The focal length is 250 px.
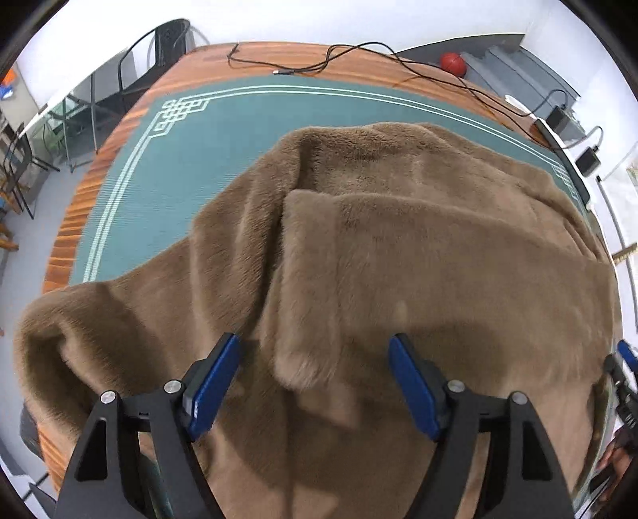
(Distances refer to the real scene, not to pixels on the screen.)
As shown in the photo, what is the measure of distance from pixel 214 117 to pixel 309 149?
0.146 m

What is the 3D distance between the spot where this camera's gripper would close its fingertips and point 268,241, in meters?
0.055

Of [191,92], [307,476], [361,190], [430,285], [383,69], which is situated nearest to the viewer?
[307,476]

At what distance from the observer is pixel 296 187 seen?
14.6cm

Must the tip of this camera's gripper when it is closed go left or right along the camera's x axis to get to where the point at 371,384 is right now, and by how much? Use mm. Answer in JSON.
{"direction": "right", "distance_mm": 30}

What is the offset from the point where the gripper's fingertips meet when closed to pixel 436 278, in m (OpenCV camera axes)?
(0.073, -0.029, 0.002)

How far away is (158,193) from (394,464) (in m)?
0.265

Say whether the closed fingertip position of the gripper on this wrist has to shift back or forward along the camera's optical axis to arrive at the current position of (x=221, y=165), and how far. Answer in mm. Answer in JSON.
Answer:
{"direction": "forward", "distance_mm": 56}

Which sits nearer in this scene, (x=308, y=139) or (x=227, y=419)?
(x=227, y=419)

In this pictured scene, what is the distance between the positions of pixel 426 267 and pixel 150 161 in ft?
0.859

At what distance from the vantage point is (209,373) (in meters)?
0.075

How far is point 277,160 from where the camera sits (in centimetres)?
14.1

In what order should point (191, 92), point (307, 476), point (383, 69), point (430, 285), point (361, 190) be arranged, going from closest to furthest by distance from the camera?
point (307, 476) → point (430, 285) → point (361, 190) → point (191, 92) → point (383, 69)

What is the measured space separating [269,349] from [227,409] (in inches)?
1.54

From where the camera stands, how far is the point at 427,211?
0.466 feet

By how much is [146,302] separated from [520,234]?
28.7cm

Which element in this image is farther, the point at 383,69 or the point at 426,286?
the point at 383,69

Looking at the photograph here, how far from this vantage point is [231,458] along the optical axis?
9.3 centimetres

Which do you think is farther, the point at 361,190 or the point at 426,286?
the point at 361,190

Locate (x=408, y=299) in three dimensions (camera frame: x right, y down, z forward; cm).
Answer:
(5.3, 1.7, 12.8)

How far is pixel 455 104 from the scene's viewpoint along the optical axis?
265 mm

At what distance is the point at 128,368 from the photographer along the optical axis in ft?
0.339

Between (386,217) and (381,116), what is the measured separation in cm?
16.5

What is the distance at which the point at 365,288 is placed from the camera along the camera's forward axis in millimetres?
126

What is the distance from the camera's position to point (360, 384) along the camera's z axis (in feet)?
0.374

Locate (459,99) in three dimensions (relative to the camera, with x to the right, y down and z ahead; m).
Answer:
(0.242, -0.282, 0.275)

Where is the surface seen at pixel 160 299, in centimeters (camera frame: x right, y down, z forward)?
(-9.7, 1.9, 13.1)
